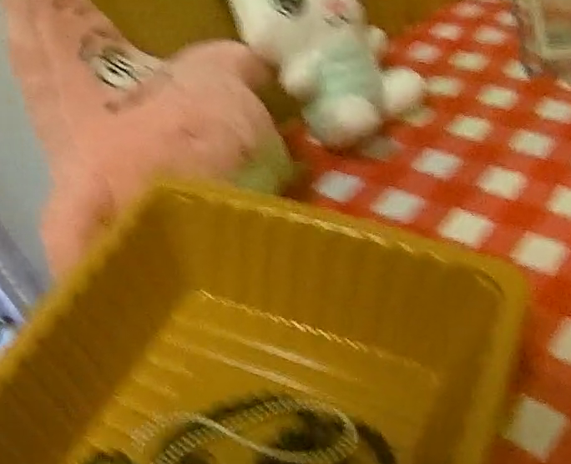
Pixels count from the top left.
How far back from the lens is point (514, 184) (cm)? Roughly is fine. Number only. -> 42
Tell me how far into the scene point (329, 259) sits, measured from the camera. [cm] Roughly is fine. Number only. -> 32
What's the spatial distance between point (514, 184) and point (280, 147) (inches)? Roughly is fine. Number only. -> 7
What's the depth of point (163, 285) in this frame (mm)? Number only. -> 349
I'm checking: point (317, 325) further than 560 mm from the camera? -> No
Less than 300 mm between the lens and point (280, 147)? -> No
